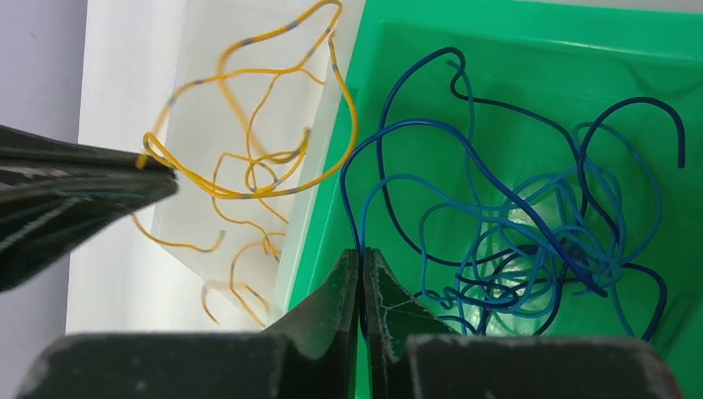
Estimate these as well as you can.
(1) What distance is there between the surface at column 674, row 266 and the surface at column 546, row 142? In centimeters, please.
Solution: Estimated: 6.4 cm.
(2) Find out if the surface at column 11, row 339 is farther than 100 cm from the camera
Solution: no
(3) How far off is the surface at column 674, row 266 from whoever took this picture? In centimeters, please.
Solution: Estimated at 14.3 cm.
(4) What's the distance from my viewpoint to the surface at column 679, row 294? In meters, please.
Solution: About 0.142 m from the camera.
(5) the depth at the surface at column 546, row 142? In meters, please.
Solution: Depth: 0.172 m.
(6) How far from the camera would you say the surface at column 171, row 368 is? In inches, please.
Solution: 1.3 in, roughly.
